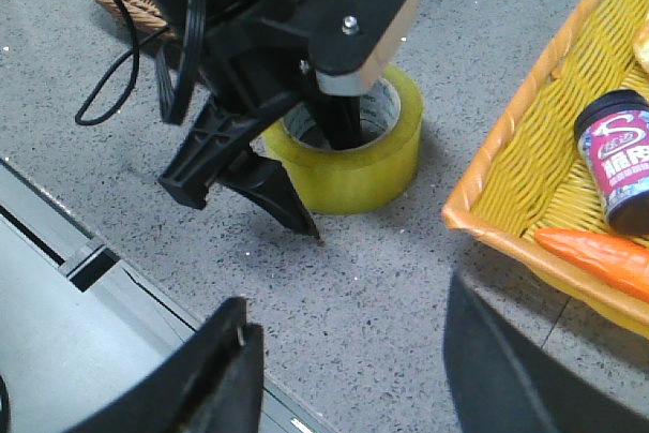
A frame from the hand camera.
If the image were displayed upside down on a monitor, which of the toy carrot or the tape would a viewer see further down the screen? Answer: The tape.
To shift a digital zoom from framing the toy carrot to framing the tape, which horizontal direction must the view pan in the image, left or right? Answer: Left.
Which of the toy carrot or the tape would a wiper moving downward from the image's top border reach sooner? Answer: The tape.
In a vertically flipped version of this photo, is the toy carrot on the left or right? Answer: Right.
